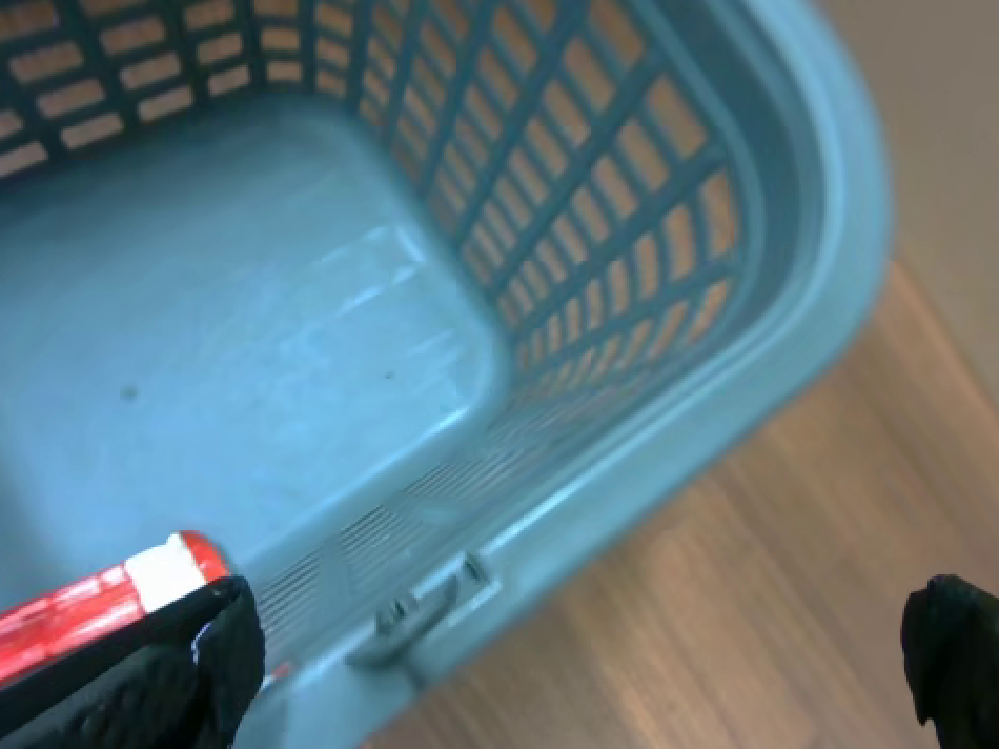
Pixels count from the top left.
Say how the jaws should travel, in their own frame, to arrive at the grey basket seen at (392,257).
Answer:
You'd move 4.4 inches left, 1.5 inches down and 11.8 inches forward.
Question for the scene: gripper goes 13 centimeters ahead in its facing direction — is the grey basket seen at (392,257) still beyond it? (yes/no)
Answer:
yes
